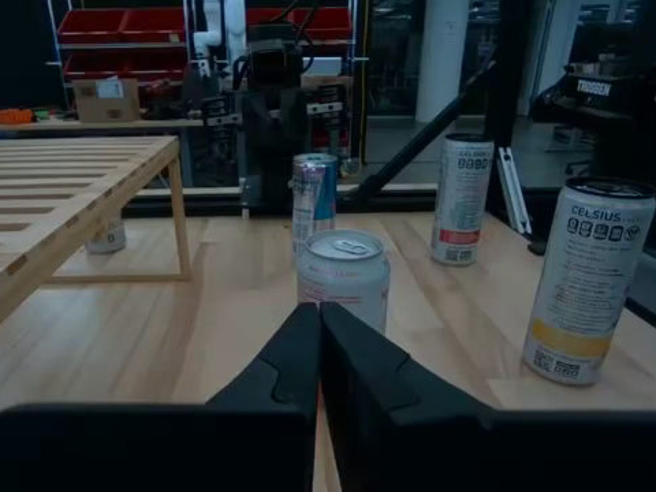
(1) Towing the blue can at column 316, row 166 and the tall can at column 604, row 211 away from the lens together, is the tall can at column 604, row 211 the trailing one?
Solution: Yes.
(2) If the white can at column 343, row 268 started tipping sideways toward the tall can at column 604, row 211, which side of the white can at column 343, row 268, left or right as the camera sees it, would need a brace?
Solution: Right.
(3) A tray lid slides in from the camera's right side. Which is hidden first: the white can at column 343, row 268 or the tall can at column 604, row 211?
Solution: The tall can.
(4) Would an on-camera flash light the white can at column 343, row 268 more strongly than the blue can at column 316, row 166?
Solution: Yes.
